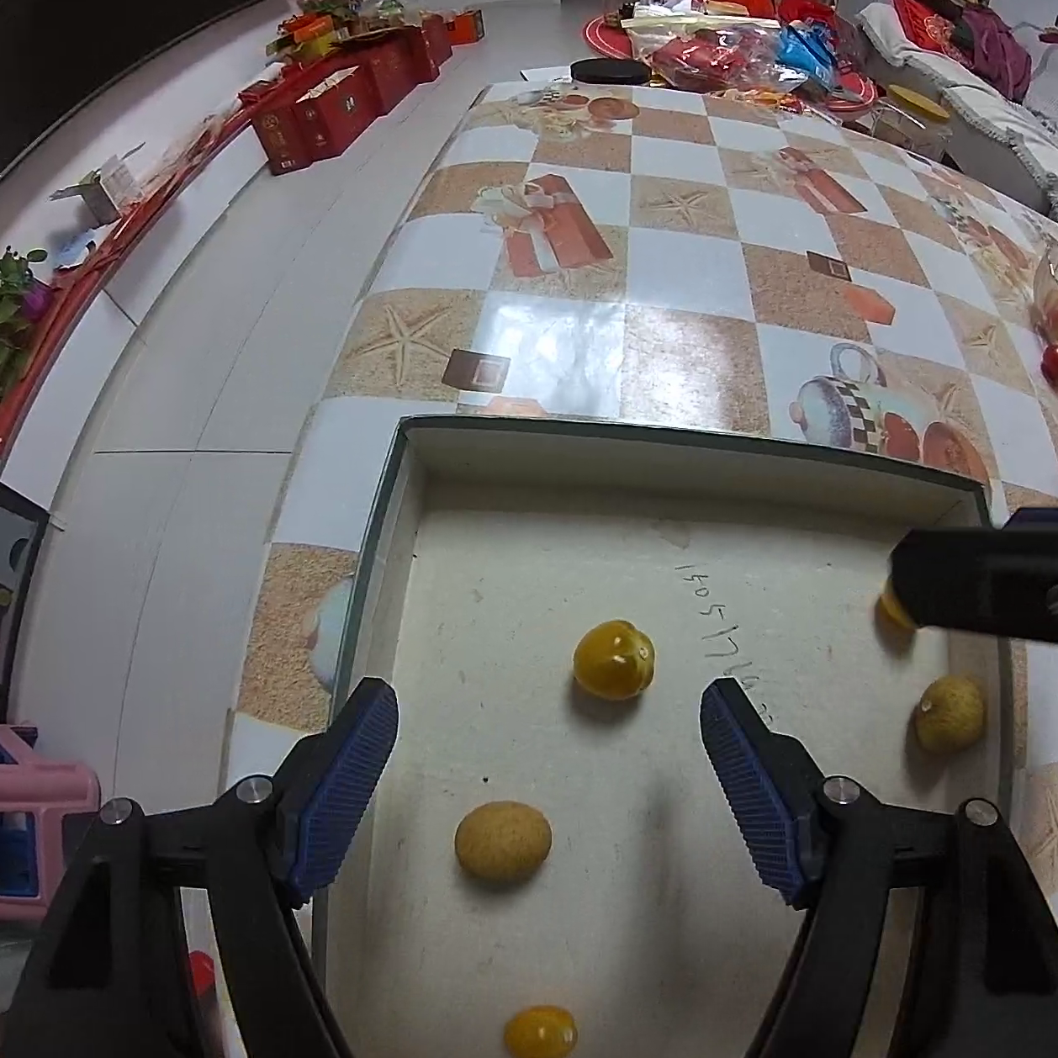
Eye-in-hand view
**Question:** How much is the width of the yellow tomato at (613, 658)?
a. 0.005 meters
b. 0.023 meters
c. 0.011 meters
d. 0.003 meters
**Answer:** b

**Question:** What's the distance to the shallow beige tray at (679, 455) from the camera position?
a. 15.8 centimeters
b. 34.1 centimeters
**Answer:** a

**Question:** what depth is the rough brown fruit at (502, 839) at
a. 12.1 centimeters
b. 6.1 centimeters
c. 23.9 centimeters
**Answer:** a

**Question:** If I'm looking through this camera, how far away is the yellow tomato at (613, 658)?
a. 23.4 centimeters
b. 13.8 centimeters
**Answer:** b

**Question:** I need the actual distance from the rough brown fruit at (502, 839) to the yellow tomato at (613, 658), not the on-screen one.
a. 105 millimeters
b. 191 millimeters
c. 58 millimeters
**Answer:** c

